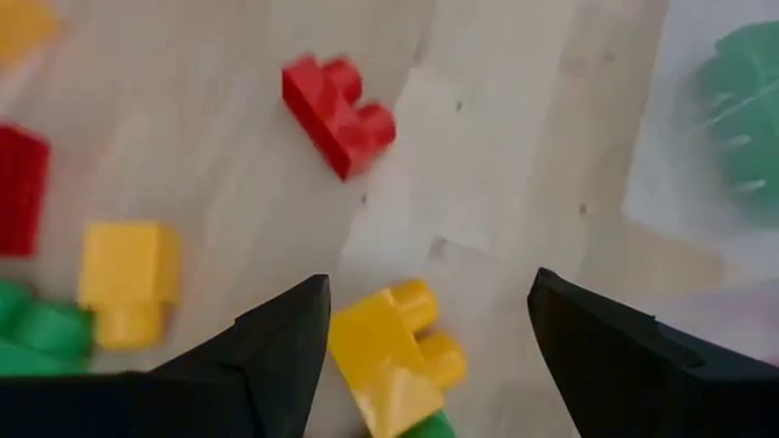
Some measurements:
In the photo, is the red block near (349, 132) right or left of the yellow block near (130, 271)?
Right.

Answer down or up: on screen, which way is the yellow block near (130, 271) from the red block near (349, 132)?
Down.

